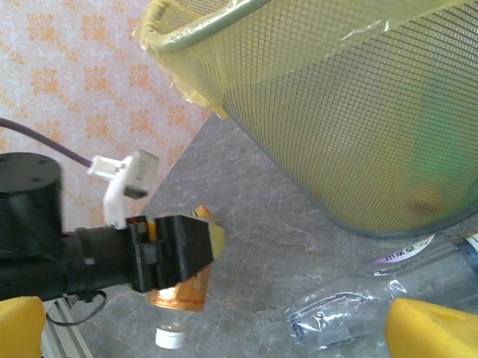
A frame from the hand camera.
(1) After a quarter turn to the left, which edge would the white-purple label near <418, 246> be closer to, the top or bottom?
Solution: Top.
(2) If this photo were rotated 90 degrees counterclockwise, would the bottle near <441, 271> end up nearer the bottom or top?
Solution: Top.
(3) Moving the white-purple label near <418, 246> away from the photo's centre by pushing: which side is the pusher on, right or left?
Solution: Left.
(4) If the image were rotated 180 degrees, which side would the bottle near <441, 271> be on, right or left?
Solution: Left.
